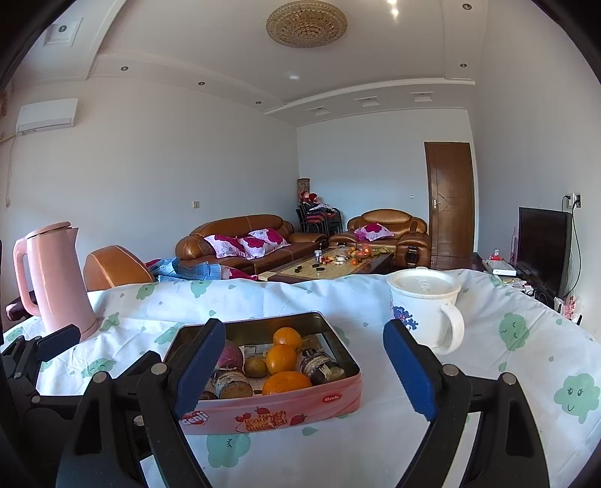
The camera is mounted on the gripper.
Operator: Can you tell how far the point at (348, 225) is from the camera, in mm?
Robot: The z-distance from the camera to the point at (348, 225) is 4044 millimeters.
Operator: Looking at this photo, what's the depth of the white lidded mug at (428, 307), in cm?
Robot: Looking through the camera, the white lidded mug at (428, 307) is about 22.7 centimeters away.
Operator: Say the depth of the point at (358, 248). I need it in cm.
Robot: In this image, the depth of the point at (358, 248) is roughly 220.8 centimeters.
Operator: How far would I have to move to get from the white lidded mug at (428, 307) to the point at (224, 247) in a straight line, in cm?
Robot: Going straight from the white lidded mug at (428, 307) to the point at (224, 247) covers 241.9 centimeters.
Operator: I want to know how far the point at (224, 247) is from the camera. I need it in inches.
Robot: Measured from the camera, the point at (224, 247) is 95.3 inches away.
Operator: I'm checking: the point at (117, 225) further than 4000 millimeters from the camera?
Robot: no
